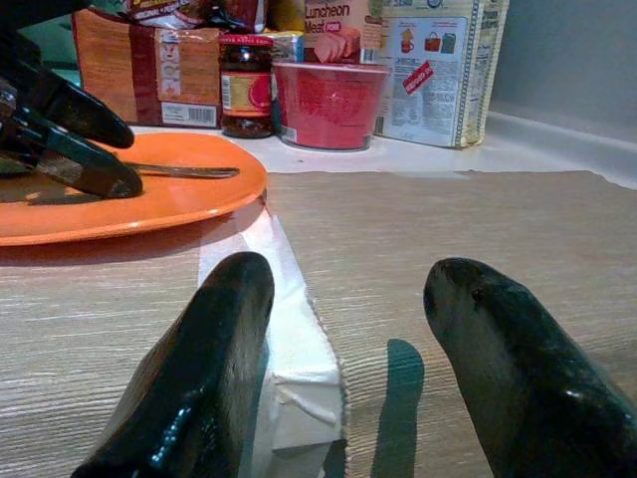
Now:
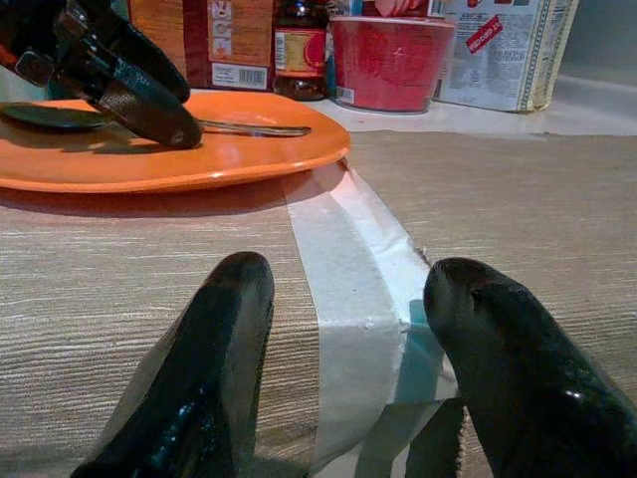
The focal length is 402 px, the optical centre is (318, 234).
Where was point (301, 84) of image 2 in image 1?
[247, 123]
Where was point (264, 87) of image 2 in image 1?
[213, 124]
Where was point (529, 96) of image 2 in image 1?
[461, 133]
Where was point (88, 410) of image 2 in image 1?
out of view
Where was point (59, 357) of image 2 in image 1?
out of view
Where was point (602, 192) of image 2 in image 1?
[501, 233]
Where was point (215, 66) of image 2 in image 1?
[165, 105]
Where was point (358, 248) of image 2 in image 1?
hidden
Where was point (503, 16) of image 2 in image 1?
[432, 62]
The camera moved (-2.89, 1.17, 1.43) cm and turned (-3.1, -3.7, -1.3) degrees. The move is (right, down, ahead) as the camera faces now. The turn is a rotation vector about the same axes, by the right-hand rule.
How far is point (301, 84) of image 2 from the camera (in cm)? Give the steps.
In image 1: (247, 123)
Lens distortion: small
With the camera's turn undone = (247, 123) rotated by (3.1, 3.7, 1.3) degrees = (275, 99)
Disparity in x = 275 - 301 = -26 px
Pixels from centre = 275 - 318 = -43 px
Depth = (focal length × move right - pixels from centre × move ahead) / disparity = (402 × (-2.89) - (-43) × 1.43) / (-26) = (-1161.78 - (-61.49)) / (-26) = -1100.29 / (-26) = 42.3 cm
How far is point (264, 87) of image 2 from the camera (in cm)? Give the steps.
In image 1: (213, 124)
Lens distortion: small
With the camera's turn undone = (213, 124) rotated by (3.1, 3.7, 1.3) degrees = (242, 100)
Disparity in x = 242 - 264 = -22 px
Pixels from centre = 242 - 318 = -76 px
Depth = (focal length × move right - pixels from centre × move ahead) / disparity = (402 × (-2.89) - (-76) × 1.43) / (-22) = (-1161.78 - (-108.68)) / (-22) = -1053.1 / (-22) = 47.9 cm
